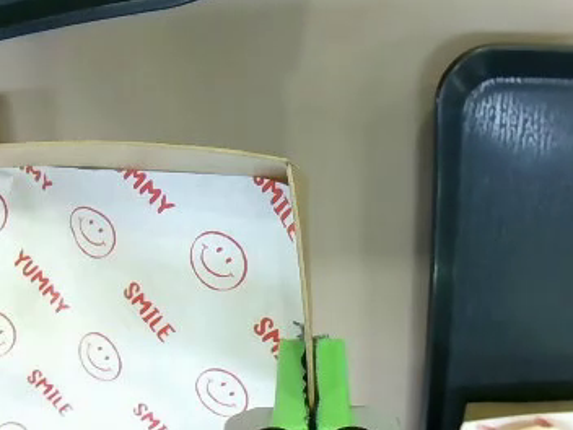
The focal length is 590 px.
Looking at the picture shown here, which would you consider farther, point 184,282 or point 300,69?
point 300,69

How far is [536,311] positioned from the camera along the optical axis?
13.57 inches

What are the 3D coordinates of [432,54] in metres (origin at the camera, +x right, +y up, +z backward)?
(0.078, 0.087, -0.305)

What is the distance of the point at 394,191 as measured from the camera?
1.094 ft

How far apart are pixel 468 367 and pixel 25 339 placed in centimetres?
27.9

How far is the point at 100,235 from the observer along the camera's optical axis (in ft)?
0.540

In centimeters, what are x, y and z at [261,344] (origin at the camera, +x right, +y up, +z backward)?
(-0.7, -3.6, -16.1)

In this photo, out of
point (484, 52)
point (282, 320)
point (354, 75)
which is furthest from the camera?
point (354, 75)

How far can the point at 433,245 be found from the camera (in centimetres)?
32.0

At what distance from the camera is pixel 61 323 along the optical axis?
0.177 m

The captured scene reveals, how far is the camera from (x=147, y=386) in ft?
0.575

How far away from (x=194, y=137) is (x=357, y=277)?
0.418ft

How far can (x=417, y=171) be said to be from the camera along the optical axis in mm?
328

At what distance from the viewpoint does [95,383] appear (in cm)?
18.0

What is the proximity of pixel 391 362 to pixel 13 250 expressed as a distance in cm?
26.3

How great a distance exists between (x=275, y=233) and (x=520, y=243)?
0.752 feet

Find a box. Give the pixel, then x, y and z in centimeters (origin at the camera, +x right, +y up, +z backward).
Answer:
[122, 302], at (-4.8, -2.6, -16.9)

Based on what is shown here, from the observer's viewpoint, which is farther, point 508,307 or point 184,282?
point 508,307
